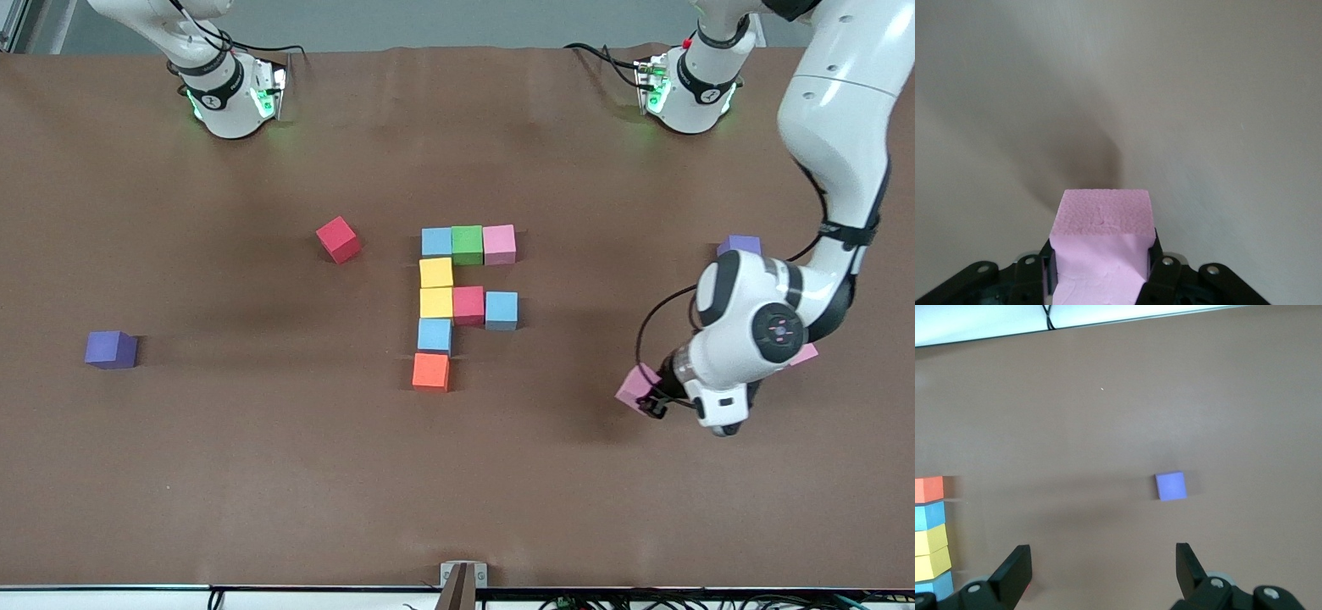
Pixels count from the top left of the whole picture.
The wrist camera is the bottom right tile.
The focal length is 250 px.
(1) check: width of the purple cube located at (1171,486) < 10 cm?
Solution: yep
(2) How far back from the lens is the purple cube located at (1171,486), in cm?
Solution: 56.4 cm
